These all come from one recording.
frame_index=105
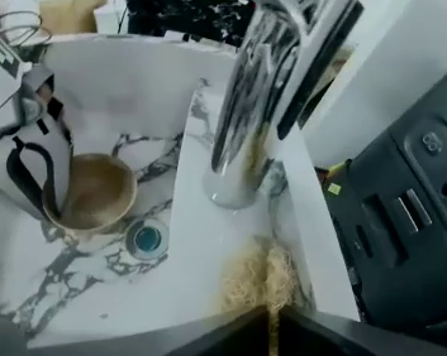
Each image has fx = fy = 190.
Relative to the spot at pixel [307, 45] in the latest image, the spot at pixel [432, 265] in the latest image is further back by 6.1 in.
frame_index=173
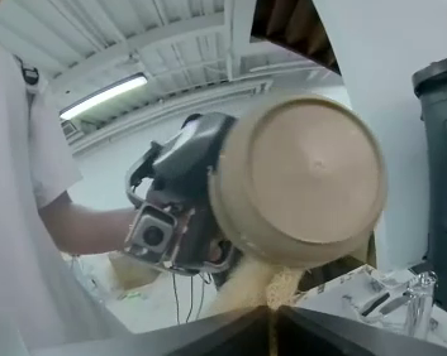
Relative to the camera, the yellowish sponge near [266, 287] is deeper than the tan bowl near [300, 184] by 1.1 in.
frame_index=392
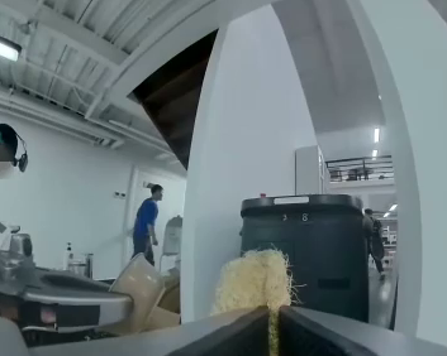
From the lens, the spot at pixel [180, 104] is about 83.5 in away.
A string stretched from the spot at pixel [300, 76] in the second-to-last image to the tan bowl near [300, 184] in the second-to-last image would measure 155.1 in.
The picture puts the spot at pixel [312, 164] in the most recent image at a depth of 70.8 in.
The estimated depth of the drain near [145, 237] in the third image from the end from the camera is 10.2 in.
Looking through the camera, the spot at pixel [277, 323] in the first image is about 3.3 in away.
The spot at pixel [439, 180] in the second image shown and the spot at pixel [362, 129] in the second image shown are 27.7 in apart.
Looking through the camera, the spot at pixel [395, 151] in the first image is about 14.6 in away.
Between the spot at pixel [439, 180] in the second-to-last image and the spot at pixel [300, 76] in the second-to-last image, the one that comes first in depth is the spot at pixel [439, 180] in the second-to-last image.
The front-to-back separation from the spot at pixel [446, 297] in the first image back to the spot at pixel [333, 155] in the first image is 21.4 in.
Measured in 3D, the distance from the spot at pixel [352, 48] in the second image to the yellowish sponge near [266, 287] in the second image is 36.6 in.
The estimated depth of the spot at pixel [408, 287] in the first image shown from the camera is 10.4 in.
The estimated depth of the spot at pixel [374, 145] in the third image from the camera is 167.7 in.
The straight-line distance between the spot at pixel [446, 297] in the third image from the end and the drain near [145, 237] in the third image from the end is 23.5 in.
